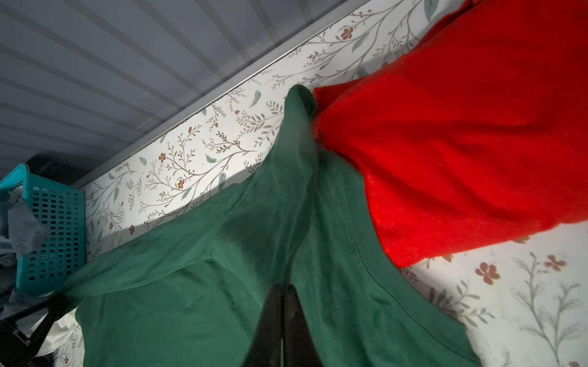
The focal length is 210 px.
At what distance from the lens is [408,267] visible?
0.709ft

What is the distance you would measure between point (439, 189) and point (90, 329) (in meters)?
0.603

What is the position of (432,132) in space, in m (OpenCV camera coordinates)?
(0.137, -0.040, 0.190)

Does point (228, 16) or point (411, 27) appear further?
point (228, 16)

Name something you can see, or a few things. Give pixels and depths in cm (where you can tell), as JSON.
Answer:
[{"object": "red t-shirt", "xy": [461, 142], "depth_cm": 17.8}, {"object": "teal basket", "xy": [48, 222]}, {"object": "green cloth", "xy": [190, 302], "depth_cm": 31.7}]

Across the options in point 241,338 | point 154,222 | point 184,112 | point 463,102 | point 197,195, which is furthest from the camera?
point 184,112

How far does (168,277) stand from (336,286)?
10.84 inches

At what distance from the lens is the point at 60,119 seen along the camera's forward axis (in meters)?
0.364

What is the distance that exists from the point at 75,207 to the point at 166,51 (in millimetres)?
403

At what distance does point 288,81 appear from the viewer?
0.997 ft

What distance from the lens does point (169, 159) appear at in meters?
0.387

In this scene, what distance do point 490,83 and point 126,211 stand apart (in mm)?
567

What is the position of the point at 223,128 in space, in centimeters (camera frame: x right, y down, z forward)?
(-10.0, -7.9, 34.3)

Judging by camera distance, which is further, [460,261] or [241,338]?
[241,338]

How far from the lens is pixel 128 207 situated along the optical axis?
416 millimetres

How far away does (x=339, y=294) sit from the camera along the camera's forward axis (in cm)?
22.7

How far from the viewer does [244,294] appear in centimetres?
28.4

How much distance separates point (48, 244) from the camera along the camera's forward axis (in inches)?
15.48
